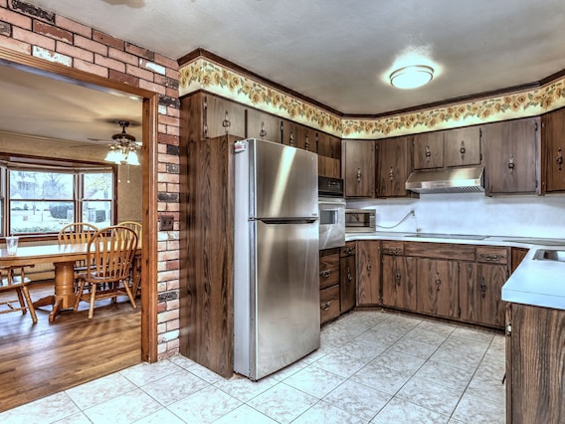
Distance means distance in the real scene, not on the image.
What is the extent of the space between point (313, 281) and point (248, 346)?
73 cm

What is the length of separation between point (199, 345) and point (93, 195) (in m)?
4.89

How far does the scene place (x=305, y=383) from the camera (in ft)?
7.05

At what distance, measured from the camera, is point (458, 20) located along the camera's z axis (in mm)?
2019

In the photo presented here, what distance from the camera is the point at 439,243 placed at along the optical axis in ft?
10.7

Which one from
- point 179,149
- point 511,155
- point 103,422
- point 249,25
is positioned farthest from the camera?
point 511,155

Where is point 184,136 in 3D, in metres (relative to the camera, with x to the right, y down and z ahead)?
(-0.77, -0.59, 2.61)

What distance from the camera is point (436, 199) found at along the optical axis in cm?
383

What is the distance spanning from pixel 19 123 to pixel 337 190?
4538 mm

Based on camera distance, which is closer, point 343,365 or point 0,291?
point 343,365

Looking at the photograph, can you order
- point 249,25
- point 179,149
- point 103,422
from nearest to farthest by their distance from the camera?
point 103,422, point 249,25, point 179,149

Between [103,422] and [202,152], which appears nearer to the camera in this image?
[103,422]

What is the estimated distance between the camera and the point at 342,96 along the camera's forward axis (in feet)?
11.1

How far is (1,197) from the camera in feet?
17.3

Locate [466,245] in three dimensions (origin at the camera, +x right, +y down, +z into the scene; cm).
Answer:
(178, 32, 310)

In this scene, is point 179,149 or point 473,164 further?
point 473,164

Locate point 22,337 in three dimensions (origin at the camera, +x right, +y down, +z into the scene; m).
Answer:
(-2.34, 1.13, 3.05)

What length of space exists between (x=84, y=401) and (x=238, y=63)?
101 inches

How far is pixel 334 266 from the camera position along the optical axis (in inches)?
129

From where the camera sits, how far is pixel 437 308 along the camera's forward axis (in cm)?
328

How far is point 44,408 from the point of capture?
1932 millimetres

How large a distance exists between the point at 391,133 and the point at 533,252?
2.23 meters

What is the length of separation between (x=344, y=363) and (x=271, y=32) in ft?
7.88
